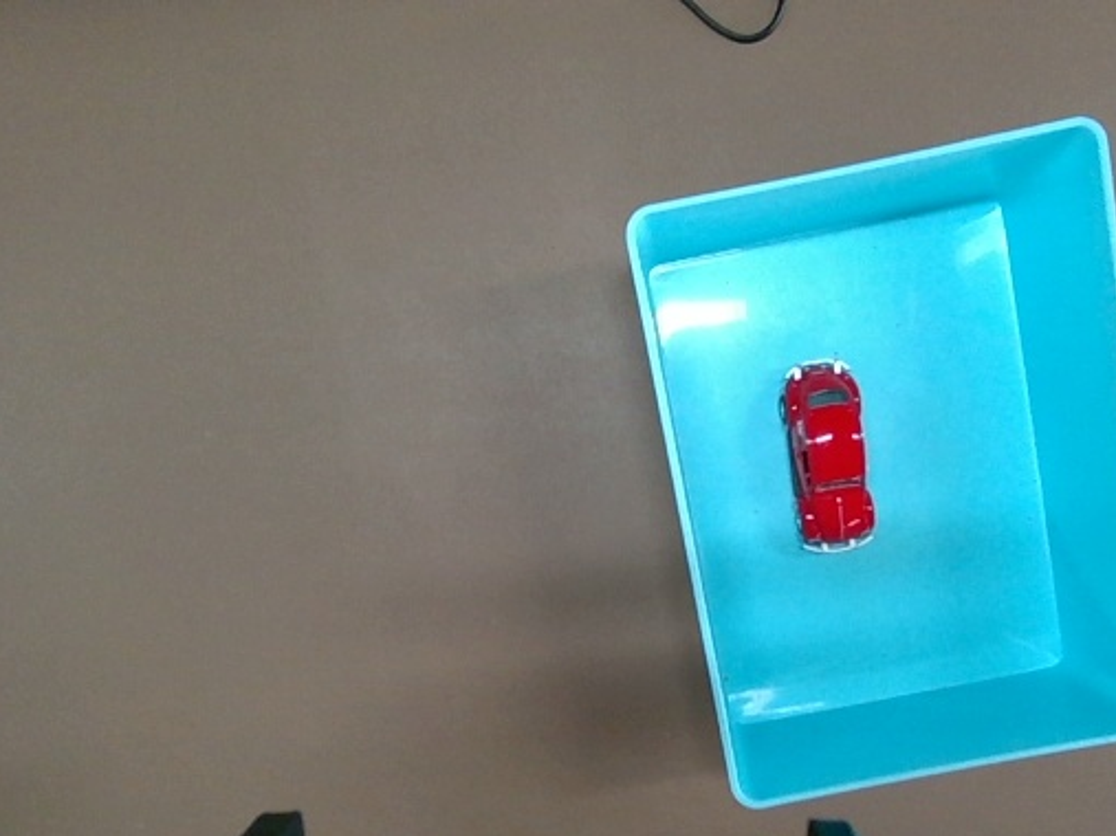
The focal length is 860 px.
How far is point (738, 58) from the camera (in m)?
0.507
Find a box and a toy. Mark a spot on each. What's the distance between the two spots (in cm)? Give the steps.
Box: pixel (945, 749), depth ≈ 47.9 cm
Toy: pixel (828, 456), depth ≈ 49.8 cm
Offset across the image ≈ 17.8 cm
Depth offset = 49.8 − 47.9 = 1.9 cm
Straight-line distance = √(offset across the image² + depth offset²) = √(17.8² + 1.9²) = 17.9 cm
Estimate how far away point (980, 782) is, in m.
0.557
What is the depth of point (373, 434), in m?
0.536
